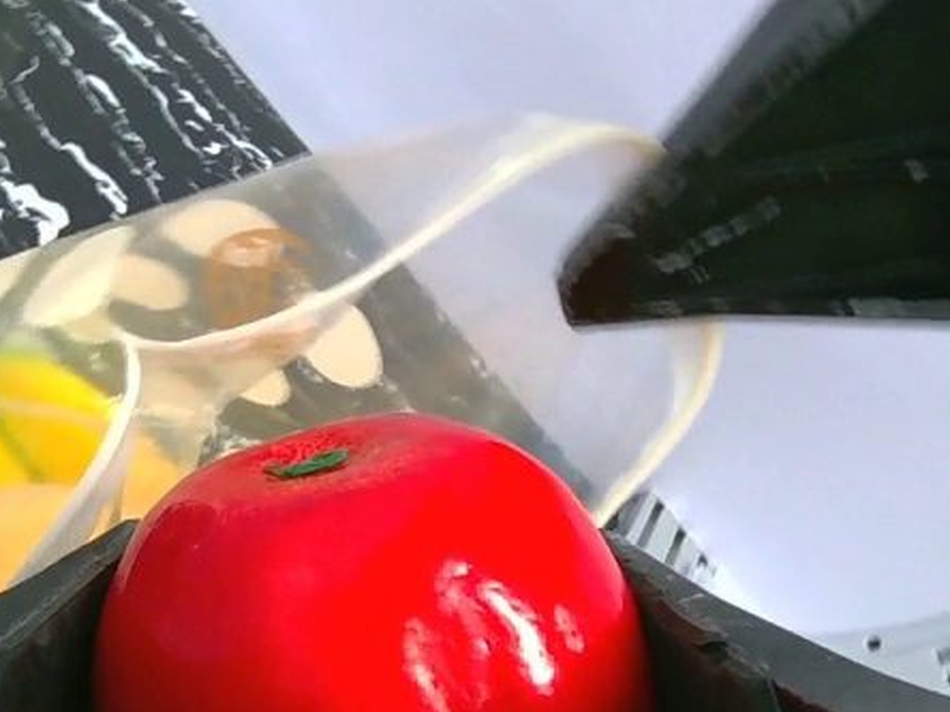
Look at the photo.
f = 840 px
fingertips—the red fruit located at (373,678) distance? A rough figure will do.
0.07 m
